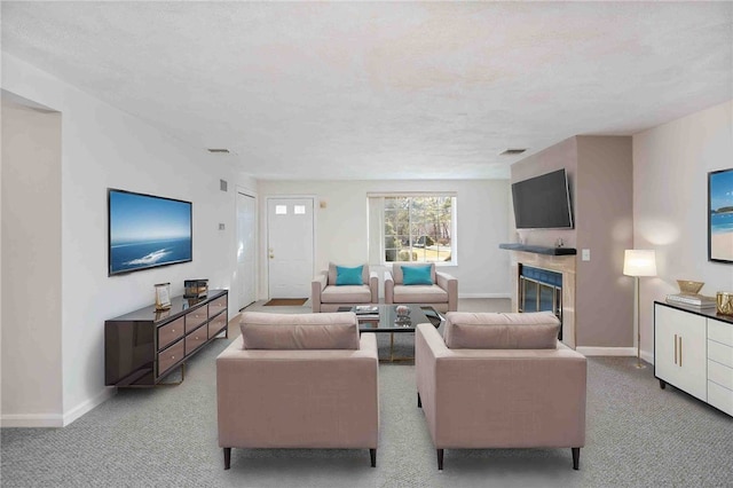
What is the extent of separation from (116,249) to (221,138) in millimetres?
1666

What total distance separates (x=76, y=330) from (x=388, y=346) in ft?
10.00

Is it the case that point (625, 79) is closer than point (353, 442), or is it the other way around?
point (353, 442)

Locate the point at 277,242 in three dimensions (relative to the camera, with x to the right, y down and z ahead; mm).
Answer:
(-1766, -34, 7793)

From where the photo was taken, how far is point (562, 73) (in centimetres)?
260

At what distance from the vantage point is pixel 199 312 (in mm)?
4008

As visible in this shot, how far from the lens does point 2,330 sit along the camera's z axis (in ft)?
9.09

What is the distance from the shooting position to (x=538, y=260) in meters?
5.16

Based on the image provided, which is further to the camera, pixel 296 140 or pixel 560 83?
pixel 296 140

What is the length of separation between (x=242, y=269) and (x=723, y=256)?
6346mm

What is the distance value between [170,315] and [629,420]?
145 inches

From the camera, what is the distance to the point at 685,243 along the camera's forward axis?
3.62 metres

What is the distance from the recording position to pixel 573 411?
85.4 inches

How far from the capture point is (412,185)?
302 inches

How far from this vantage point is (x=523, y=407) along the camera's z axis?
7.13 ft

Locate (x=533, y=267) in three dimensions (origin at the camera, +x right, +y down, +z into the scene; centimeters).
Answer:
(230, 32, 541)

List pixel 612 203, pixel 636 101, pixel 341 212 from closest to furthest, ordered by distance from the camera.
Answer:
pixel 636 101, pixel 612 203, pixel 341 212

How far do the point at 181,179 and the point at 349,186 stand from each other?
3.72 metres

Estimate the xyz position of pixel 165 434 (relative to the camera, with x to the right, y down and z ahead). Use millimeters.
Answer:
(-1369, 1299, 2668)

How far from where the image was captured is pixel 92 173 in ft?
9.97

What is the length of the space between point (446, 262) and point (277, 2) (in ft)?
21.6

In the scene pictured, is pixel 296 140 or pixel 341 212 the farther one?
pixel 341 212

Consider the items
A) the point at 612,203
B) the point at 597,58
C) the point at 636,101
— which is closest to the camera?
the point at 597,58
